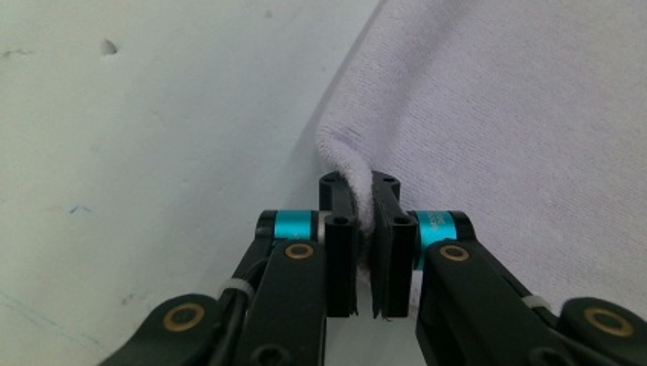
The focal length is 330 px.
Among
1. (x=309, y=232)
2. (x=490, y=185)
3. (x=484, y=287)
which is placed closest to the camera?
(x=484, y=287)

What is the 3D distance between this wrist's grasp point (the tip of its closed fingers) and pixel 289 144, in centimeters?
3.1

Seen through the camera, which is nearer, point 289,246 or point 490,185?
point 289,246

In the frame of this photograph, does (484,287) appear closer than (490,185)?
Yes

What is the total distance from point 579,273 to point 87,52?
19.3 centimetres

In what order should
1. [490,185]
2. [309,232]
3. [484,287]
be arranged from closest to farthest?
[484,287], [309,232], [490,185]

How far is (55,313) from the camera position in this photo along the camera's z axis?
108mm

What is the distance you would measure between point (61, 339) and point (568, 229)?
17.7 cm

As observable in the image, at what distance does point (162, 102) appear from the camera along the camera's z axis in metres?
0.117

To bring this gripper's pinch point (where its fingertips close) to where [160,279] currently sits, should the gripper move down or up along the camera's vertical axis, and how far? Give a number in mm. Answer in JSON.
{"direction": "down", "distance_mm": 25}

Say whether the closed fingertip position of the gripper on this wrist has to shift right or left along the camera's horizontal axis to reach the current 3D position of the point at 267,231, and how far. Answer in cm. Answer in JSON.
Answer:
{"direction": "left", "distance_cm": 2.4}

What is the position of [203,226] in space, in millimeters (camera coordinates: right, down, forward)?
(-41, 15, 113)

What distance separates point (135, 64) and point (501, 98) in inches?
5.29

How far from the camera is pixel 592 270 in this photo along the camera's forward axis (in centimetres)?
11.7

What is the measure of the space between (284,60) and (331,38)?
0.063 feet

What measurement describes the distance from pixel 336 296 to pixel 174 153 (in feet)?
0.249

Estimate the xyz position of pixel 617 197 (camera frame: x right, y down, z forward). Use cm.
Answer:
(10.7, 0.5, 12.0)

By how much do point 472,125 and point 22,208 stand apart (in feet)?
0.493

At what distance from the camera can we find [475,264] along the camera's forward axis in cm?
6.8

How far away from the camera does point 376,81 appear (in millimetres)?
97

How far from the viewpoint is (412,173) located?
99 millimetres

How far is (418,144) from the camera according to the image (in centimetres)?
9.9

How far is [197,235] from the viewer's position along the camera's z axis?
0.113m

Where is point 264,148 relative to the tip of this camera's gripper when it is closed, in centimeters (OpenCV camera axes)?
(-3.0, -2.0, 0.3)

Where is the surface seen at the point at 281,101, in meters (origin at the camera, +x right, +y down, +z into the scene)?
(-0.015, -0.029, 0.119)

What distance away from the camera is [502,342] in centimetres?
5.0

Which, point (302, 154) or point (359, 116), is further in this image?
point (302, 154)
